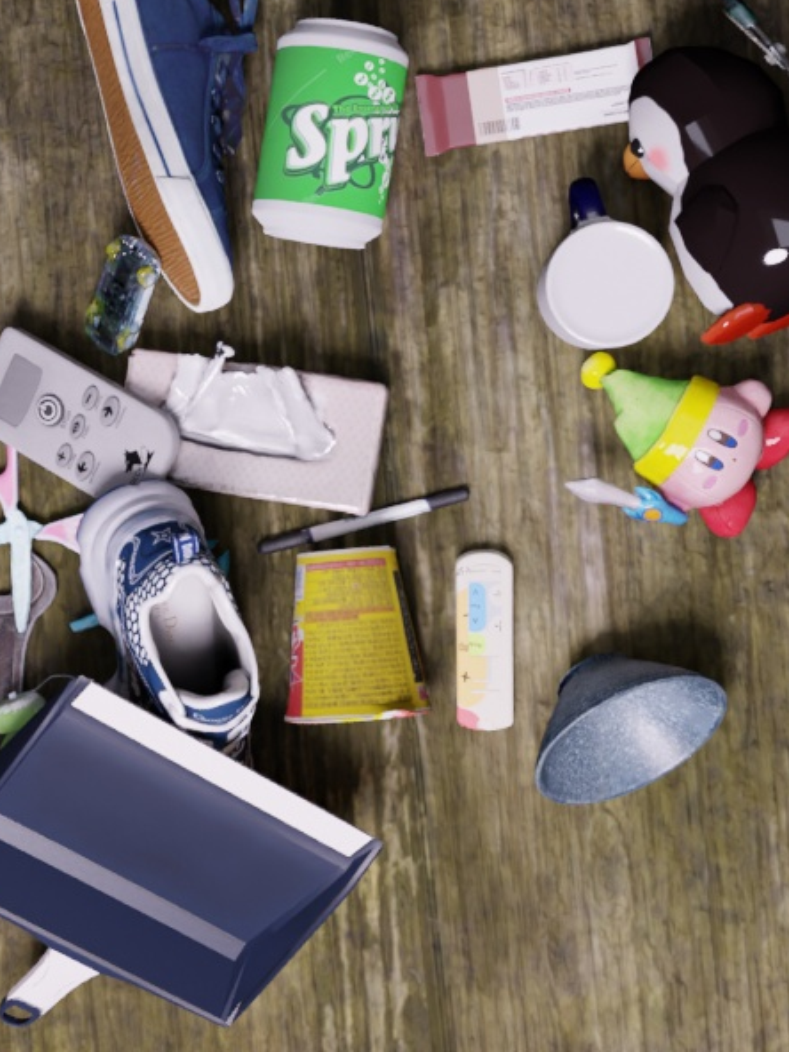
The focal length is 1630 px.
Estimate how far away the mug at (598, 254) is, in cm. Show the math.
Endpoints: (590, 177), (590, 351)
True size ≈ 11.3 cm
Size in pixels = 351 - 177 = 174 px
Depth = focal length × true size / size in pixels = 1630 × 11.3 / 174 = 105.9 cm
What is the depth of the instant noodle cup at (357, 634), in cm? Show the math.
Endpoints: (357, 547), (357, 722)
True size ≈ 11.8 cm
Size in pixels = 722 - 547 = 175 px
Depth = focal length × true size / size in pixels = 1630 × 11.8 / 175 = 109.9 cm
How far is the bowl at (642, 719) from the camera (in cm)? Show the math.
Endpoints: (547, 725), (719, 725)
True size ≈ 11.4 cm
Size in pixels = 719 - 547 = 172 px
Depth = focal length × true size / size in pixels = 1630 × 11.4 / 172 = 108.0 cm
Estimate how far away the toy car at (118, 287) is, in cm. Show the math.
Endpoints: (141, 239), (106, 353)
True size ≈ 8.2 cm
Size in pixels = √((141 - 106)² + (353 - 239)²) = 119 px
Depth = focal length × true size / size in pixels = 1630 × 8.2 / 119 = 112.3 cm
